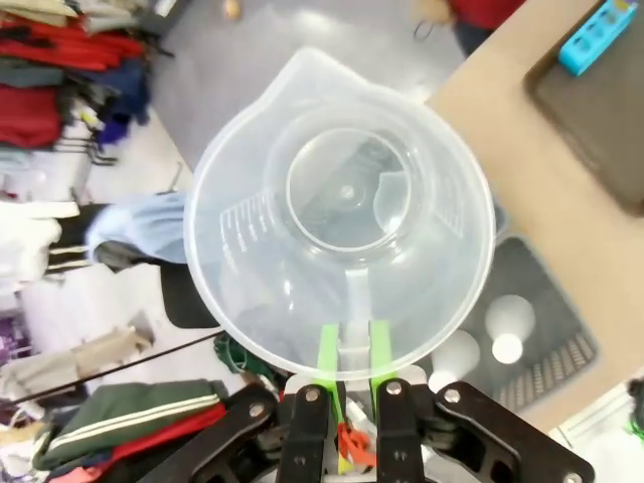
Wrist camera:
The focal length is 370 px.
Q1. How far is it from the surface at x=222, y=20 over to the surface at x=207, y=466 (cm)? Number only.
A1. 247.2

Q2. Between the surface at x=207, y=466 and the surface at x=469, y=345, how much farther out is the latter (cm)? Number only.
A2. 47.3

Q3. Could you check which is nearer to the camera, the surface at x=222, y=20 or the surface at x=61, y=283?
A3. surface at x=222, y=20

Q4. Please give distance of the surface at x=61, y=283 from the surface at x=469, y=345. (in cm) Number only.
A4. 440.5

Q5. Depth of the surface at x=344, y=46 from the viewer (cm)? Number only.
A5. 157.9

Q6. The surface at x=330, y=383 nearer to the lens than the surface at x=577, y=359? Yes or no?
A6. Yes

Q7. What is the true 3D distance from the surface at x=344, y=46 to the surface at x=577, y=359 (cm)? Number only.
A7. 163.9

